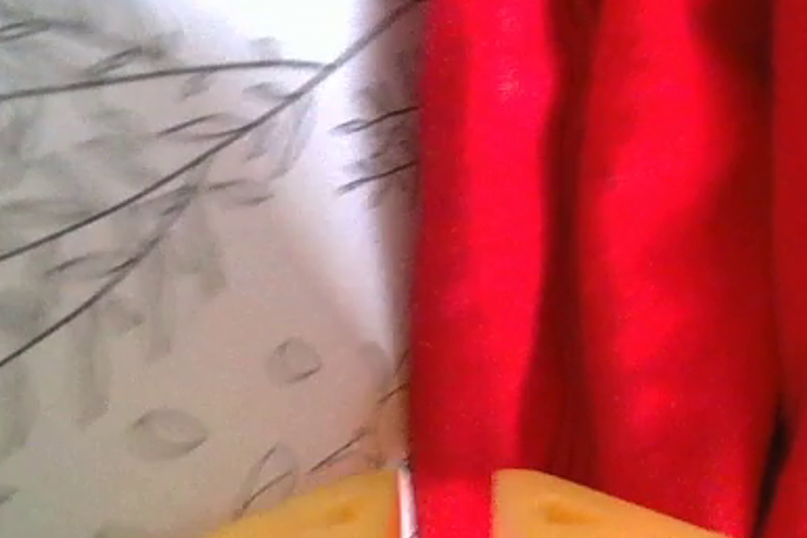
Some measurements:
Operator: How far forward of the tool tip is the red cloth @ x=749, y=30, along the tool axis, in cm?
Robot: About 2.1cm.
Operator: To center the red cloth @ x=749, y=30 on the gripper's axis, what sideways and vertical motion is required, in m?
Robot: Right 0.033m, then up 0.050m.
